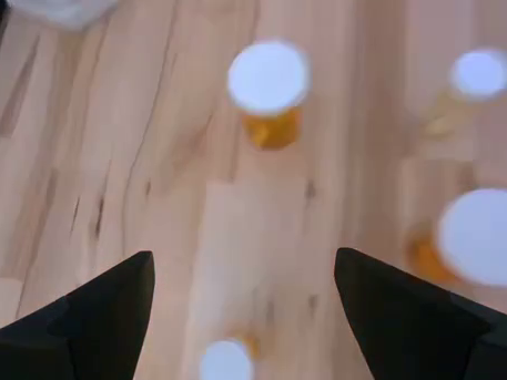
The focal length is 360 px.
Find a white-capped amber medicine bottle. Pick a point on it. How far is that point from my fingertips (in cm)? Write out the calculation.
Where the fingertips would meet: at (242, 265), depth ≈ 11.0 cm
White-capped amber medicine bottle: at (269, 71), depth ≈ 20.7 cm
Forward = object depth − fingertip depth = 20.7 − 11.0 = 9.7 cm
Right of the fingertips ≈ 2.4 cm
Down from the fingertips ≈ -9.5 cm
Total distance = √(forward² + right² + down²) = √(9.7² + 2.4² + (-9.5)²) = 13.8 cm
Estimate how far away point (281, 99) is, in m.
0.20
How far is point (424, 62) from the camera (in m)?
0.26
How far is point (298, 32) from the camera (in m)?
0.28
